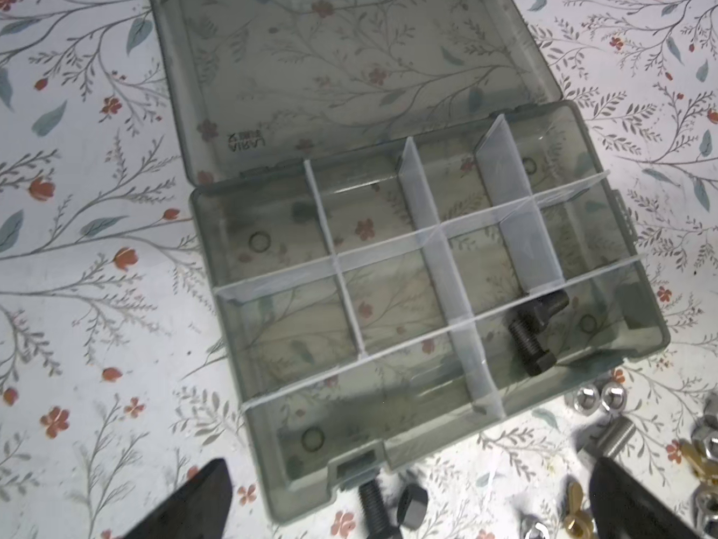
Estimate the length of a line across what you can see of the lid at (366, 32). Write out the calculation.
Real span ≈ 31.0 cm
Endpoints: (166, 74), (512, 2)
Span in the image = √((512 - 166)² + (74 - 2)²) = 353 px
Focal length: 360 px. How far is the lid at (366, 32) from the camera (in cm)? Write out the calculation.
Distance = focal length · real span / span in the image = 360 · 31.0 / 353 = 31.6 cm
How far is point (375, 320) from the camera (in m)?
0.282
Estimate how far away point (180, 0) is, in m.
0.300
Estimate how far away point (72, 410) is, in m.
0.237
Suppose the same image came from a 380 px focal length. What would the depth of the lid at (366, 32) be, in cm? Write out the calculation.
Distance = focal length · real span / span in the image = 380 · 31.0 / 353 = 33.4 cm
